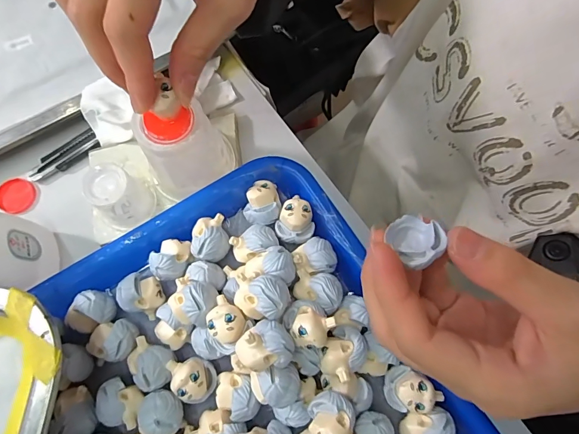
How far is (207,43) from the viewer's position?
17.9 centimetres

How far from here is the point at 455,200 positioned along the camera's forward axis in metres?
0.297

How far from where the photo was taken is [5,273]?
0.676 ft

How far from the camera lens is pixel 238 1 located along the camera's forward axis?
0.558 feet

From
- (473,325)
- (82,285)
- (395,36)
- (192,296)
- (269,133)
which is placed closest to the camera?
(473,325)

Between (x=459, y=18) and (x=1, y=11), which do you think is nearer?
(x=459, y=18)

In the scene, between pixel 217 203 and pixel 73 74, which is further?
pixel 73 74

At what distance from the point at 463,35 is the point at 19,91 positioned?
0.318 m

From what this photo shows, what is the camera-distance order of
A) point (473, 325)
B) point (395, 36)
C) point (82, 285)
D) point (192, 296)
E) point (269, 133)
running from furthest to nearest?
1. point (395, 36)
2. point (269, 133)
3. point (82, 285)
4. point (192, 296)
5. point (473, 325)

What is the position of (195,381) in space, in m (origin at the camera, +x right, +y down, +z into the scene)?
(-0.051, 0.089, 0.200)

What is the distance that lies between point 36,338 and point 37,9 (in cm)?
28.0

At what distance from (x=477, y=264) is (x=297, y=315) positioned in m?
0.088

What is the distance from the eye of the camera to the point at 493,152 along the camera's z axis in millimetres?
230

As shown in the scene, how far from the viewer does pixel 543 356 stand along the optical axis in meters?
0.143

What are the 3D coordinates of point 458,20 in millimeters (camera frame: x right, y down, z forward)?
(103, -120, 233)

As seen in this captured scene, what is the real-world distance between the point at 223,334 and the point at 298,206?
0.087 m

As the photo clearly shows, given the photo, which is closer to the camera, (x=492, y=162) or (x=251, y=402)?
(x=251, y=402)

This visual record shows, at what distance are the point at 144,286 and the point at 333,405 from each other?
12.4cm

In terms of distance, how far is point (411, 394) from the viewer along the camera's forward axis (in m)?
0.198

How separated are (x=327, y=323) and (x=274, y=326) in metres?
0.028

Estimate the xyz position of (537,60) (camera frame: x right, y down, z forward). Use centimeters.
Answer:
(12.1, -7.7, 18.9)

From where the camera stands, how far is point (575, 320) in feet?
0.463

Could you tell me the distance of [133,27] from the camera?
15.3cm
